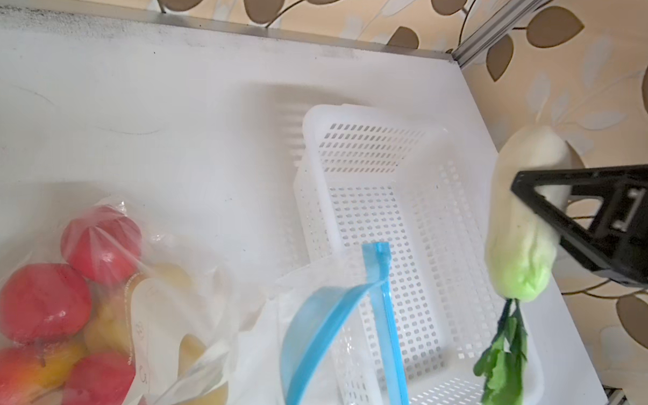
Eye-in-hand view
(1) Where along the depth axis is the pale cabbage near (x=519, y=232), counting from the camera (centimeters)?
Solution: 28.5
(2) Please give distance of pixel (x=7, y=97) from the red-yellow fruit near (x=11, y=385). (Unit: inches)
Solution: 9.9
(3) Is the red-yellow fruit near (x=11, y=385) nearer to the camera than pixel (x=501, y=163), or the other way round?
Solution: red-yellow fruit near (x=11, y=385)
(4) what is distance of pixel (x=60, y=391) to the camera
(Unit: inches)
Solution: 9.1
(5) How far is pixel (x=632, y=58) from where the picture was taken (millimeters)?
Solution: 689
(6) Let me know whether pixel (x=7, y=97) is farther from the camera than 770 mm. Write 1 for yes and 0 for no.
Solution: 0
